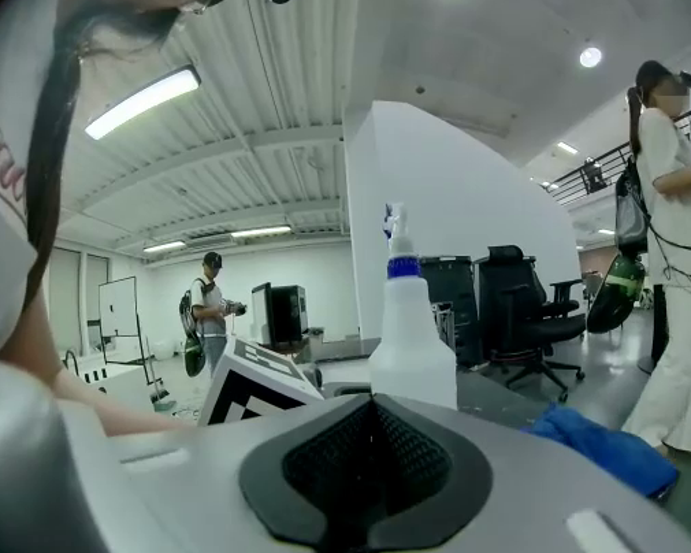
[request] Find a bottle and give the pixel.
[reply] x=412, y=345
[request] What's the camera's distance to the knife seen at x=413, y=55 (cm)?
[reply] I'd need a view that shows the knife, and this one doesn't.
